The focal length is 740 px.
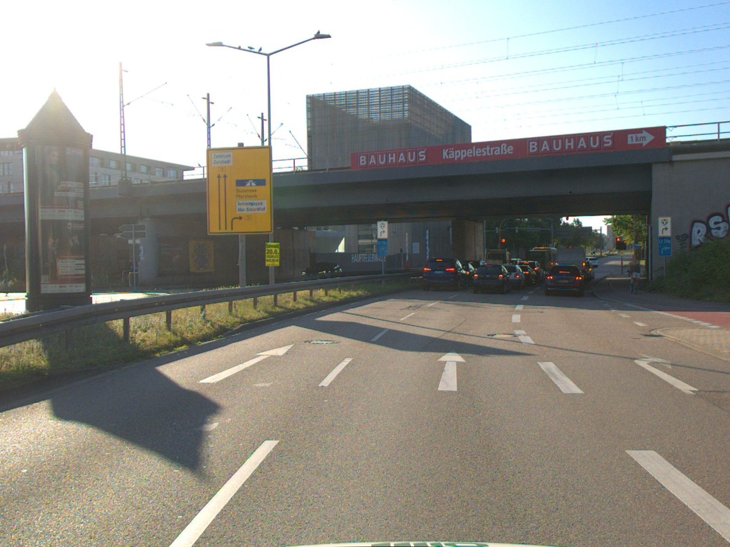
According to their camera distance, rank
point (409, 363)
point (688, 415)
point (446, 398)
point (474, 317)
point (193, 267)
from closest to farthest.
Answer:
point (688, 415), point (446, 398), point (409, 363), point (474, 317), point (193, 267)

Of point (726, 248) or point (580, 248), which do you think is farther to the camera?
point (580, 248)

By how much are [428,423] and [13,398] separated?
4.65 m

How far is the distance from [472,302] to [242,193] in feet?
31.9

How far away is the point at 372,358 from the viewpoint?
12.3 meters

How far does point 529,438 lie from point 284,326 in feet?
40.2

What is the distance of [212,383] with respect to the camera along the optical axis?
31.5 feet

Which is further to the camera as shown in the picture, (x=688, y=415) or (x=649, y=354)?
(x=649, y=354)

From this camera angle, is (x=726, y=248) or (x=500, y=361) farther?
(x=726, y=248)

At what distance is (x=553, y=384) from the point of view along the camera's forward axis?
9764 mm

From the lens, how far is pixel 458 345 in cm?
1462

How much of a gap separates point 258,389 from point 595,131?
106ft

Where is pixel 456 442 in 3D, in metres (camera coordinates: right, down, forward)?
(0.82, 1.44, 6.55)

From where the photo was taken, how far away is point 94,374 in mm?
10289

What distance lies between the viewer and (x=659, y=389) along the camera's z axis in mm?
9380

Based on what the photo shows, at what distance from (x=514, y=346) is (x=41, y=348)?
8.42 m

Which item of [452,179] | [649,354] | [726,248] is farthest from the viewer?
[452,179]

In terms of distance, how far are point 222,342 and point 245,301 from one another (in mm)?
5957

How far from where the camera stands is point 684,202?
118 feet

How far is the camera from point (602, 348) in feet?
46.3

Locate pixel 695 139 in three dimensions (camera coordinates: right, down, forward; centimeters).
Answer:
(1642, -637, 3608)

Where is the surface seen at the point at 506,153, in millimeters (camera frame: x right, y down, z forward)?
(7749, -6239, 39952)

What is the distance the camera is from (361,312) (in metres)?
23.3
